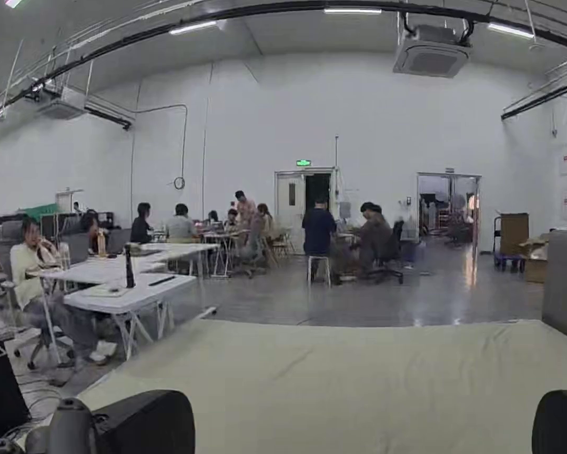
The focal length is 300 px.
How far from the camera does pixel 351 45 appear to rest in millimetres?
6504

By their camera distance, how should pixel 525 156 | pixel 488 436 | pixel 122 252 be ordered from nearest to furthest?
1. pixel 488 436
2. pixel 122 252
3. pixel 525 156

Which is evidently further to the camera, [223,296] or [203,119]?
[203,119]

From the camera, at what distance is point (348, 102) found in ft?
22.61

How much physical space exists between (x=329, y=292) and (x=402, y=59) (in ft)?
11.42

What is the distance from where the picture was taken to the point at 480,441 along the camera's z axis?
50.6 centimetres

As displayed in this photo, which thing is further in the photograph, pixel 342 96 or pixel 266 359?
pixel 342 96

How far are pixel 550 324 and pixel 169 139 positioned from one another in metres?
8.84

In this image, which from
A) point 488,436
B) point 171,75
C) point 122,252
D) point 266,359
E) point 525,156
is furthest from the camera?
point 171,75

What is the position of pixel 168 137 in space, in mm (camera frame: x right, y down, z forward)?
(-3327, -2469, 7994)

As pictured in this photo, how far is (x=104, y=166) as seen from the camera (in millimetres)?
8442

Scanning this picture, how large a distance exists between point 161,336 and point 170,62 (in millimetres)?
8386

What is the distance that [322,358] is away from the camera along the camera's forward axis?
111.9 centimetres

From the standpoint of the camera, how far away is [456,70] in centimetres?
359.1

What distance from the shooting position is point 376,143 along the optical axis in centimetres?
678.1

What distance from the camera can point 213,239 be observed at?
545.1cm

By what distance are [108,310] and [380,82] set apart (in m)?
7.48

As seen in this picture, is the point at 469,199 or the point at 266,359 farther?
the point at 469,199

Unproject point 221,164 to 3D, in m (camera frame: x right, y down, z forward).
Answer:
(-1.631, -1.592, 7.657)

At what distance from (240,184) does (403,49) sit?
16.757 ft

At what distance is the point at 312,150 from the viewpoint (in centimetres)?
714.2

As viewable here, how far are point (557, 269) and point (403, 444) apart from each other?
47.64 inches

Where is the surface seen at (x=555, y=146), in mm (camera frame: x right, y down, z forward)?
(7040, -2385, 5483)
